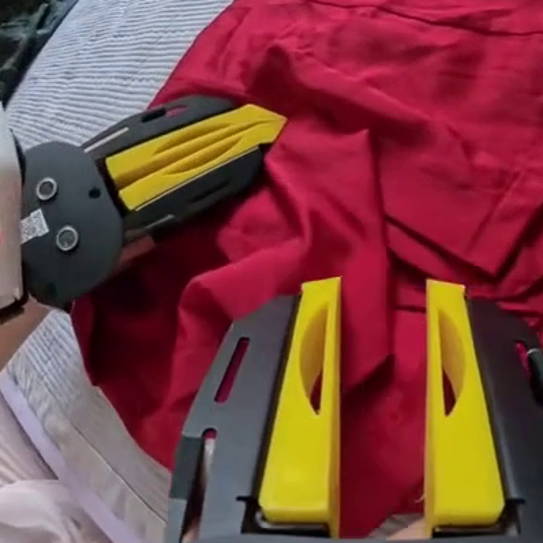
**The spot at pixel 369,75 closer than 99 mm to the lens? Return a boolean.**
False

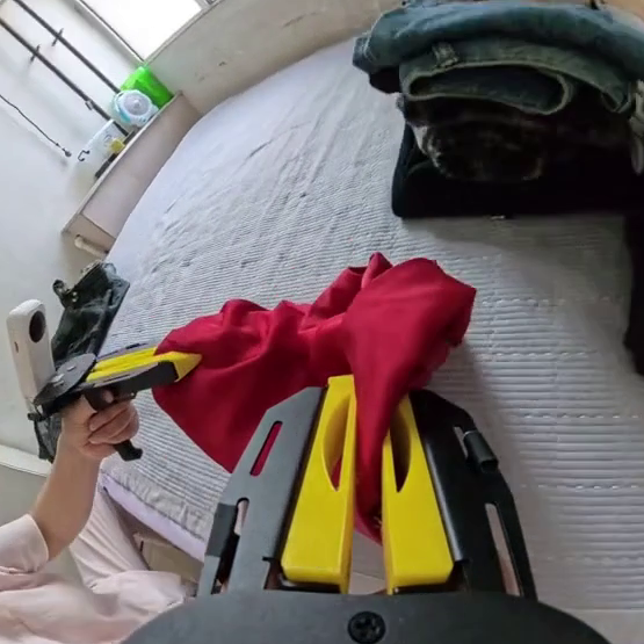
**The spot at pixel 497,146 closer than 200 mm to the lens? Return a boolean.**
False

